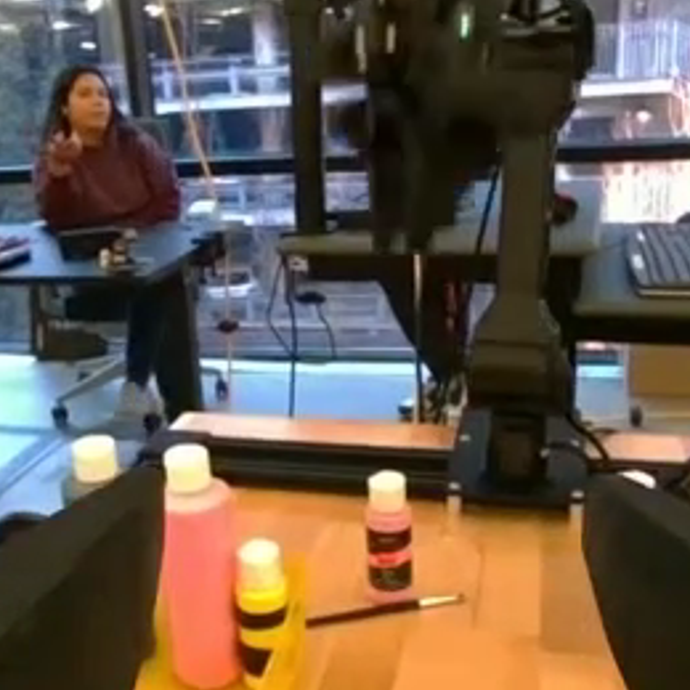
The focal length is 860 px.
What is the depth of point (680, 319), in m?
1.122
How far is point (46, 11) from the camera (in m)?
3.528
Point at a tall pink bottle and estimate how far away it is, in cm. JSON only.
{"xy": [197, 571], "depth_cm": 54.7}
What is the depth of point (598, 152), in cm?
330.6
